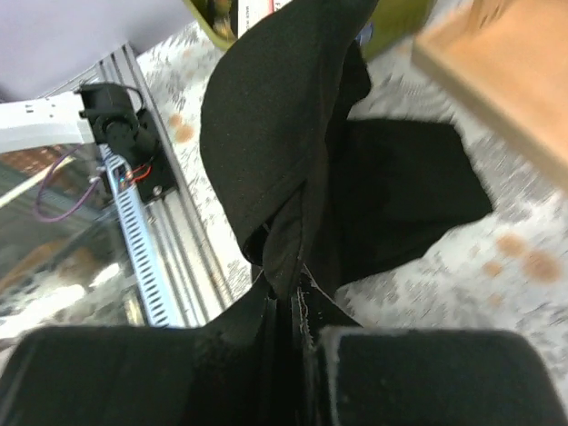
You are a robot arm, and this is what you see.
**How far off is point (403, 253) from whoever took this picture (centimeters)? A rough figure will do. Reply in plain English.**
The distance from the camera to point (403, 253) is 44 centimeters.

**How far off is point (431, 307) from whoever took this picture (centimeters)? A rough figure will do. Reply in plain English.**
The distance from the camera to point (431, 307) is 44 centimeters.

**How far off is point (214, 242) from whoever took this picture (centimeters)? A rough figure will do. Reply in plain English.**
The distance from the camera to point (214, 242) is 55 centimeters.

**How far off is point (54, 148) from whoever took this picture (centimeters)? A rough figure will do. Reply in plain English.**
The distance from the camera to point (54, 148) is 74 centimeters.

**How far off is point (542, 29) from whoever took this picture (centimeters)? A rough figure will do. Reply in plain English.**
The distance from the camera to point (542, 29) is 52 centimeters.

**How far off is point (393, 143) from whoever took this picture (centimeters)? A rough figure will do. Reply in plain English.**
The distance from the camera to point (393, 143) is 48 centimeters.

